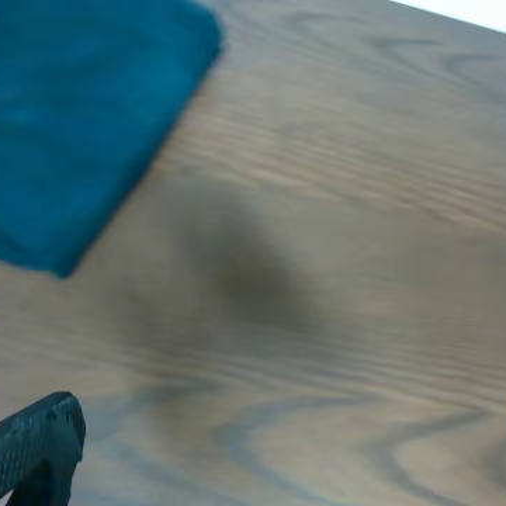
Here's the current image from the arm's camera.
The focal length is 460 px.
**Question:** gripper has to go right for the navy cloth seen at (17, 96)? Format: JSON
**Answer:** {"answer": false}

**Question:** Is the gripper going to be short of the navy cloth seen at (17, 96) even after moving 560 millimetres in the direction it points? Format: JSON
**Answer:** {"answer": false}

